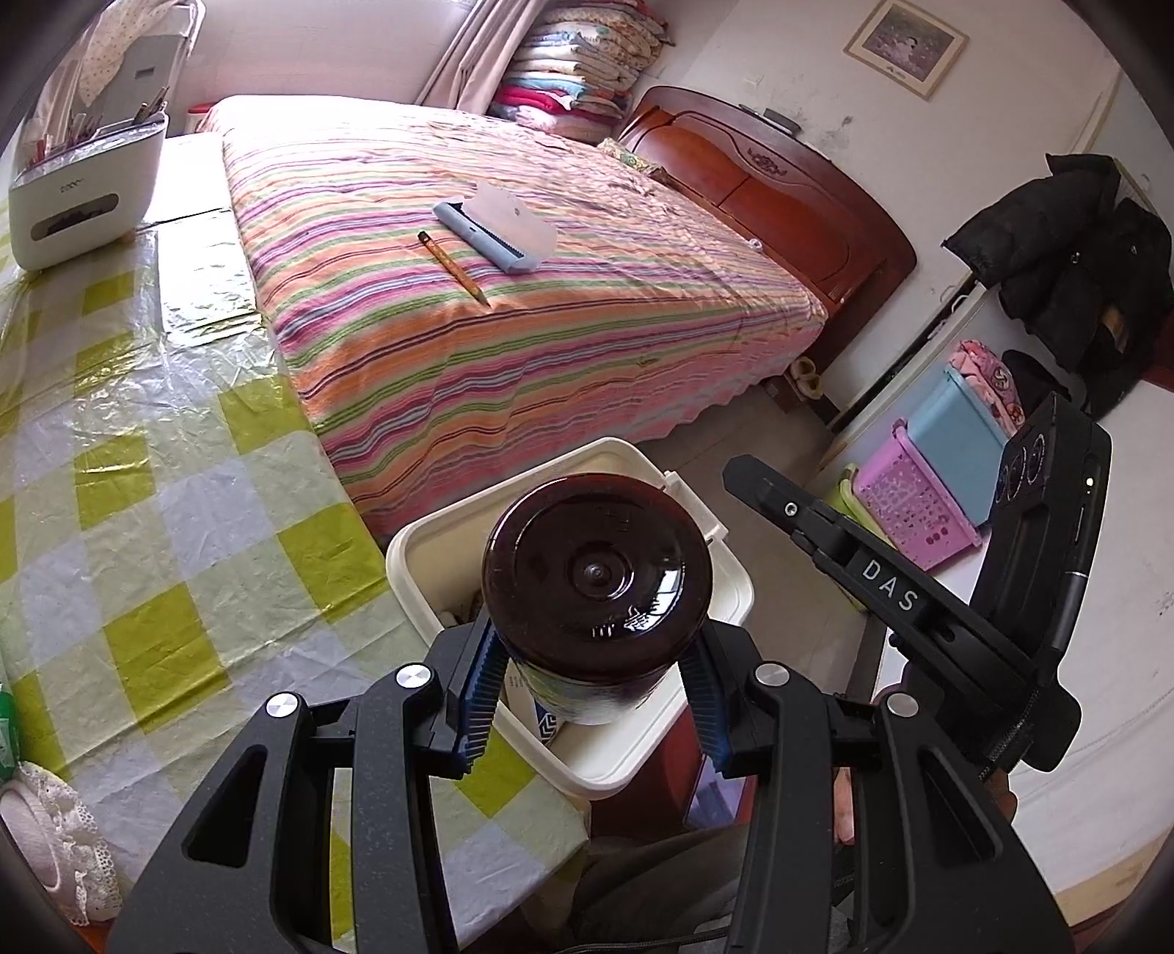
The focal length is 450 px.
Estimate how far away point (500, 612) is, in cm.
8.6
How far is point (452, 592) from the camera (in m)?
0.248
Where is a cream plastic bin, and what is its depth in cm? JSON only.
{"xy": [434, 558], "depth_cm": 23.2}
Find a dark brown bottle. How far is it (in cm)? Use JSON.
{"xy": [596, 574], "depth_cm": 9.2}
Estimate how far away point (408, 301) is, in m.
0.344
